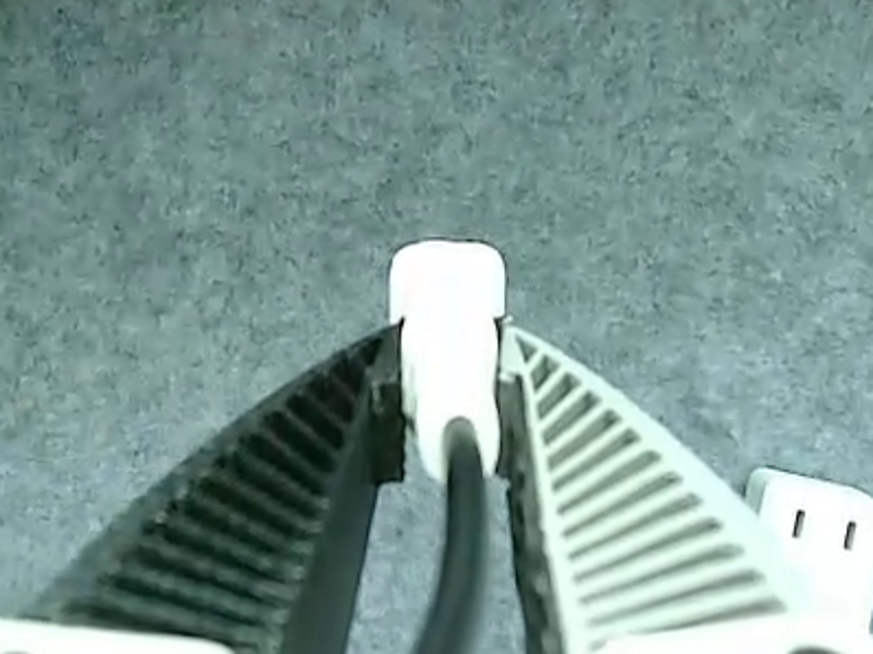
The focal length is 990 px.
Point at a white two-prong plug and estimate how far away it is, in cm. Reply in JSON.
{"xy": [446, 312], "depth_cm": 12.7}
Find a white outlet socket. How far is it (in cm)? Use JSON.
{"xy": [821, 521], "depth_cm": 23.2}
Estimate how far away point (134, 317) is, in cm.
26.5
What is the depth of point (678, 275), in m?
0.262
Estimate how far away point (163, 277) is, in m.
0.267
